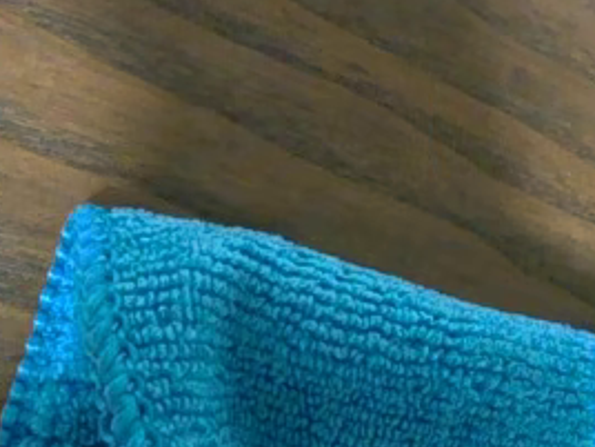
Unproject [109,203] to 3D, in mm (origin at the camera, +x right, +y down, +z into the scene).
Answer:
(-24, -2, 94)

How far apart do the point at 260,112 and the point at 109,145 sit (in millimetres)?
22

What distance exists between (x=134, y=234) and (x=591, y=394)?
73mm

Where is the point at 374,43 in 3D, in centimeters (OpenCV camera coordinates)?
(1.1, -2.7, 11.1)

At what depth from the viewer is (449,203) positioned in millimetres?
113

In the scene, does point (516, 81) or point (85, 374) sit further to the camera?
point (516, 81)

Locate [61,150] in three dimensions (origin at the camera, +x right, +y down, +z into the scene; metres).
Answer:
(-0.030, -0.009, 0.092)

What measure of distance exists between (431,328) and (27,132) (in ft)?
0.196

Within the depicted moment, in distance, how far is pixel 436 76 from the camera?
0.114 metres

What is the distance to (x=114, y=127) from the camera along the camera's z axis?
0.095 meters

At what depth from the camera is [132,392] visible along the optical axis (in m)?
0.086

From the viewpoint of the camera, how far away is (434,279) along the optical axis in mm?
111

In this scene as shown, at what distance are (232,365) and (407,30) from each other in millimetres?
58

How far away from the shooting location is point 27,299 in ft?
0.291

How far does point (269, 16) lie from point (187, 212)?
30mm

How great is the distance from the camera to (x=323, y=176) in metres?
0.105

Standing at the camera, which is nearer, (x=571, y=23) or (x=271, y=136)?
(x=271, y=136)

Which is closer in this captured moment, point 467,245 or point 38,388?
point 38,388

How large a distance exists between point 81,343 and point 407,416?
4.6 centimetres

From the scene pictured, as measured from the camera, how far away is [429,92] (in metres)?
0.114

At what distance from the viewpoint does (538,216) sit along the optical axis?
119 millimetres
